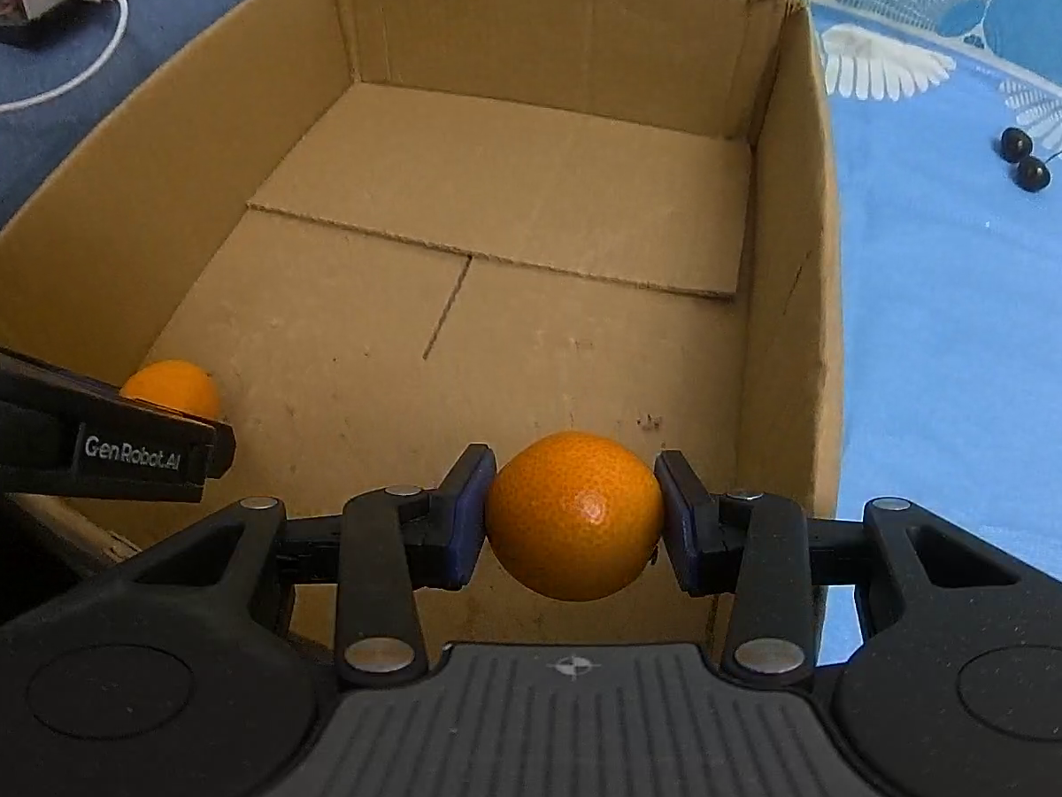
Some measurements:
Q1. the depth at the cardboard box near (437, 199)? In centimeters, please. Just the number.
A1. 34.4

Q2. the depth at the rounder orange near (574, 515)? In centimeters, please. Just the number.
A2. 11.3

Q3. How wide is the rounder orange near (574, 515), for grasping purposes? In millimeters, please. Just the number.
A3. 33

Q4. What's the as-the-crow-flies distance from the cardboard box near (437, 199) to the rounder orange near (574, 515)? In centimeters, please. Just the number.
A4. 26.0

